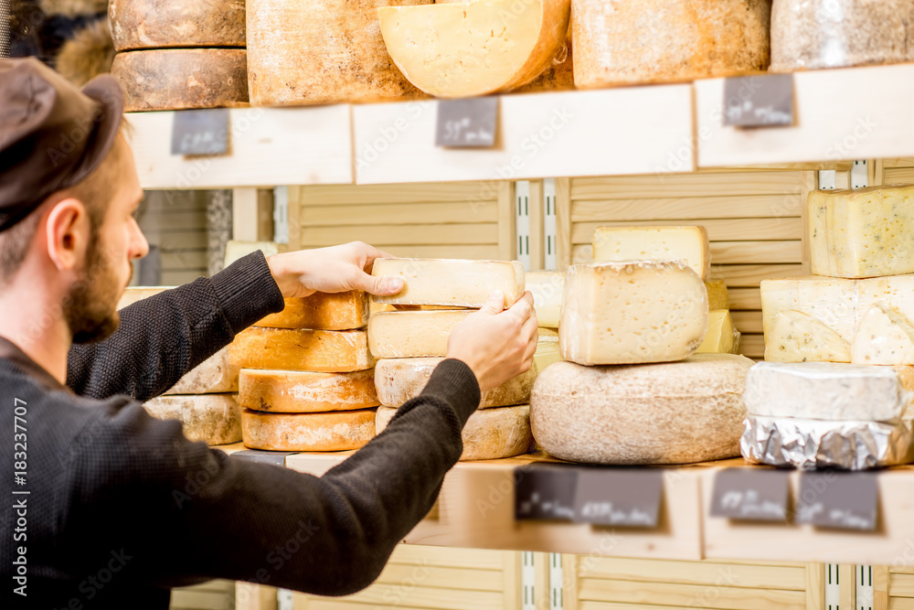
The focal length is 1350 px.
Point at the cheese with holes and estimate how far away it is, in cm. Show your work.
Pixel: (642, 411)
Edge pixels: (530, 416), (744, 405)
Apparent size = sqrt((744 - 530)**2 + (416 - 405)**2) = 214 px
Actual size ~ 29.3 cm
Distance = focal length * actual size / apparent size = 1350 * 29.3 / 214 = 184.8 cm
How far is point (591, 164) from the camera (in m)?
1.766
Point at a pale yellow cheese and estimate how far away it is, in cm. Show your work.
Pixel: (632, 313)
Edge pixels: (562, 318), (706, 305)
Apparent size = sqrt((706 - 562)**2 + (318 - 305)**2) = 145 px
Actual size ~ 19.9 cm
Distance = focal length * actual size / apparent size = 1350 * 19.9 / 145 = 185.3 cm
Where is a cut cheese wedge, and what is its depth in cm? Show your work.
Pixel: (803, 340)
Edge pixels: (766, 335), (850, 349)
Apparent size = sqrt((850 - 766)**2 + (349 - 335)**2) = 85 px
Actual size ~ 12.7 cm
Distance = focal length * actual size / apparent size = 1350 * 12.7 / 85 = 201.7 cm
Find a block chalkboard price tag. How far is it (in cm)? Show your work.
Pixel: (751, 495)
Edge pixels: (711, 495), (789, 495)
Apparent size = 789 - 711 = 78 px
Actual size ~ 10.1 cm
Distance = focal length * actual size / apparent size = 1350 * 10.1 / 78 = 174.8 cm
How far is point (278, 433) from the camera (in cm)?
205.1
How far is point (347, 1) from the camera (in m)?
1.916
